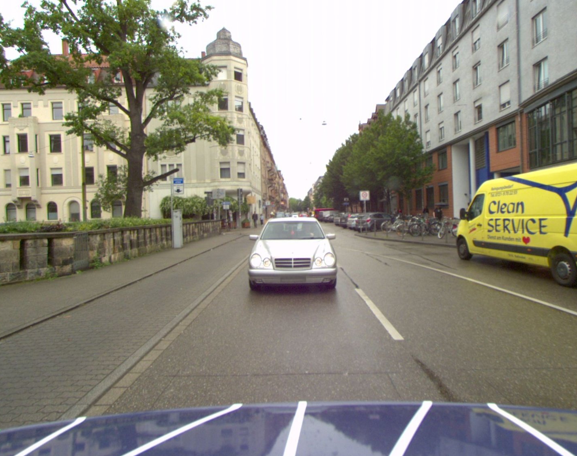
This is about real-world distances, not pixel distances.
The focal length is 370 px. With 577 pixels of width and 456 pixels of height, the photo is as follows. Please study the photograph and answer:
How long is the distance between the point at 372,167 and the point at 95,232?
95.3 feet

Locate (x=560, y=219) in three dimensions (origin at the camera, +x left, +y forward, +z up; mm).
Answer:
(-5433, 7097, 169)

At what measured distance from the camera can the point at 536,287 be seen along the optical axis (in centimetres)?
772

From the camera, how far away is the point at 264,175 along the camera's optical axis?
6711 cm

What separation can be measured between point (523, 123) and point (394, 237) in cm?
1085

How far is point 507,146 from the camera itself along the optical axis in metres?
25.0

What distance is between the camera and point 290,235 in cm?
1037

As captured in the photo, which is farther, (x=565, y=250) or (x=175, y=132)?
(x=175, y=132)

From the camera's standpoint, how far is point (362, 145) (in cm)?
4206

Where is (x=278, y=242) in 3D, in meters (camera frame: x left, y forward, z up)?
(0.22, 9.31, -0.37)

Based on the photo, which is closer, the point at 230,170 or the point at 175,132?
the point at 175,132

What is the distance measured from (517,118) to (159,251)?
22.5 m

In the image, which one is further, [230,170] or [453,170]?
[230,170]

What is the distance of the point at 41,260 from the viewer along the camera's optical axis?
8900mm

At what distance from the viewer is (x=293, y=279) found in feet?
22.9

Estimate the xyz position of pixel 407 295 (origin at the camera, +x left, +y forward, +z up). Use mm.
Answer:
(-2383, 7275, -1344)

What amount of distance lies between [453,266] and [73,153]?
1657 inches

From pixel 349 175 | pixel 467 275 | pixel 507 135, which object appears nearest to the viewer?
pixel 467 275

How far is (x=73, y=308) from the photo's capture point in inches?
270

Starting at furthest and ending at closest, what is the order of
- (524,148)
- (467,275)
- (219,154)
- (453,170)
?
1. (219,154)
2. (453,170)
3. (524,148)
4. (467,275)

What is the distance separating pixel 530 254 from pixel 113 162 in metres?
40.6

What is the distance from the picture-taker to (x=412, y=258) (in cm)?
1274

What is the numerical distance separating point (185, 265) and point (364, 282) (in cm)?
651
